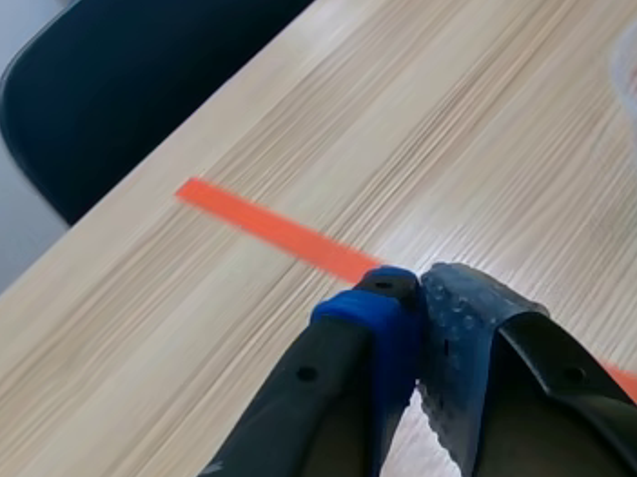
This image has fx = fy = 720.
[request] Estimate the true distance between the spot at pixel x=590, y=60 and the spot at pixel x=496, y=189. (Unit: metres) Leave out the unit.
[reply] 0.113
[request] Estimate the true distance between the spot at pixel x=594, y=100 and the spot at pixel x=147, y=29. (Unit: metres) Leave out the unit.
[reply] 0.399
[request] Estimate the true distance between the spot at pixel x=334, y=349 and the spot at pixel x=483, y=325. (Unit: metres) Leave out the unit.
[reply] 0.022
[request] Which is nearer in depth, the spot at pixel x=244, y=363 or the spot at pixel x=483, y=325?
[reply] spot at pixel x=483, y=325
